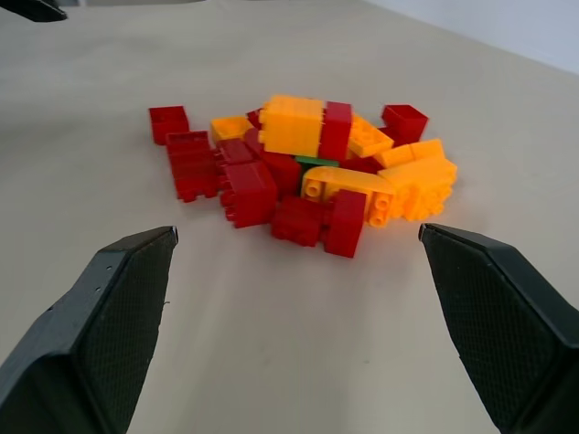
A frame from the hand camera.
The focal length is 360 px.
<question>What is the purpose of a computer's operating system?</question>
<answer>An operating system manages a computer's hardware and provides services for the programs that run on it.</answer>
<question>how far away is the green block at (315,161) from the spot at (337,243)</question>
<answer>approximately 2.2 inches</answer>
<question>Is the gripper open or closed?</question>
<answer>The gripper is open.</answer>
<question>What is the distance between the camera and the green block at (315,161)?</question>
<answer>approximately 9.2 inches</answer>
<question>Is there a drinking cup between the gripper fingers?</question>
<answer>No, there is not.</answer>
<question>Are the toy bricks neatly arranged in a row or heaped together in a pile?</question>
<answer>The toy bricks are heaped together in a loose pile.</answer>
